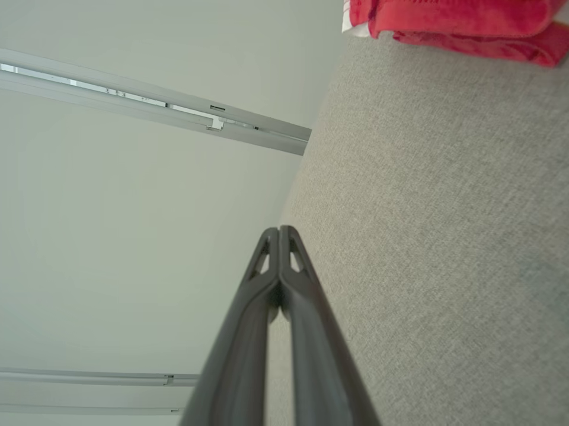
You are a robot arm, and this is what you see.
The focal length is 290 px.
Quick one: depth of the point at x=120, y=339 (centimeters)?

Approx. 93.2 centimeters

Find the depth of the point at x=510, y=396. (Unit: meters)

Approx. 0.124 meters

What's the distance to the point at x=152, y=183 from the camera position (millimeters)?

Approx. 710 millimeters

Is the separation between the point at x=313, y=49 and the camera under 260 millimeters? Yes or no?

No

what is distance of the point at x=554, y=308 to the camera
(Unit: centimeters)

Approx. 11.4 centimeters

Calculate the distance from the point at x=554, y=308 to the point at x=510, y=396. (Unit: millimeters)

Approx. 43 millimeters

